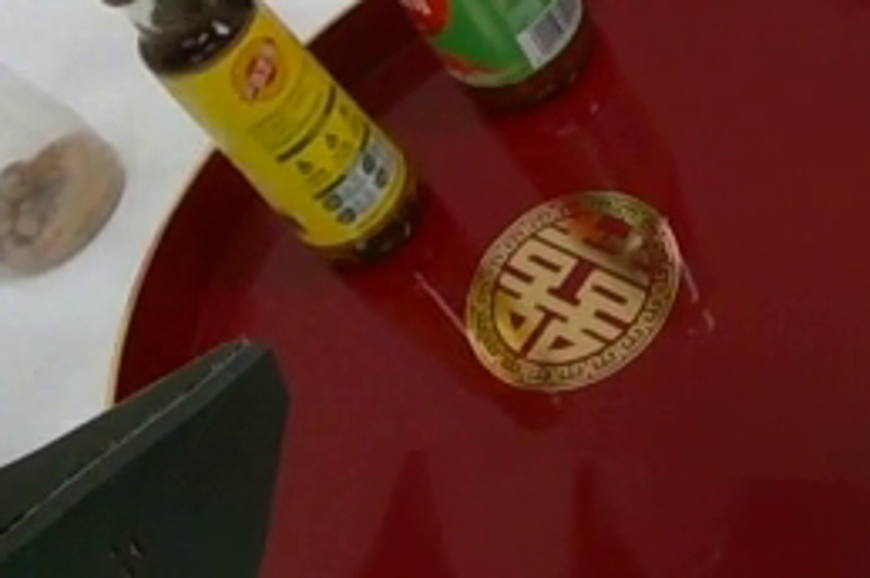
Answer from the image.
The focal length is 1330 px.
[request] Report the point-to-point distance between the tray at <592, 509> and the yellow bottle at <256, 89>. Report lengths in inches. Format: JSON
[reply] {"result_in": 6.0}
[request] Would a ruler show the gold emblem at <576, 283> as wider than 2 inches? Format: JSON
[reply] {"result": true}
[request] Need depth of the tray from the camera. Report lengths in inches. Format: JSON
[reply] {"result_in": 14.2}
